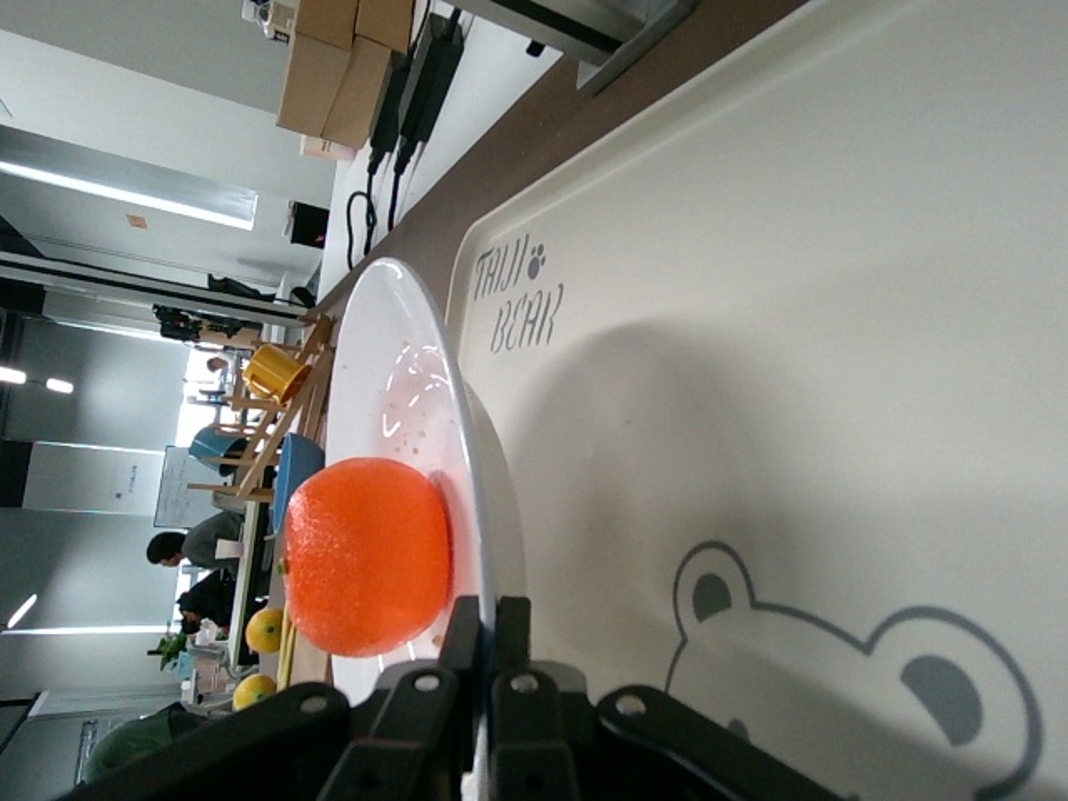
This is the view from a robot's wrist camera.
<question>To make the centring error on the orange at (369, 571) worse, should the camera be rotated left or right?</question>
<answer>Right</answer>
<question>If this photo were cut into a left photo and a right photo, which one, left or right, would the orange at (369, 571) mostly fit into?</question>
<answer>Left</answer>
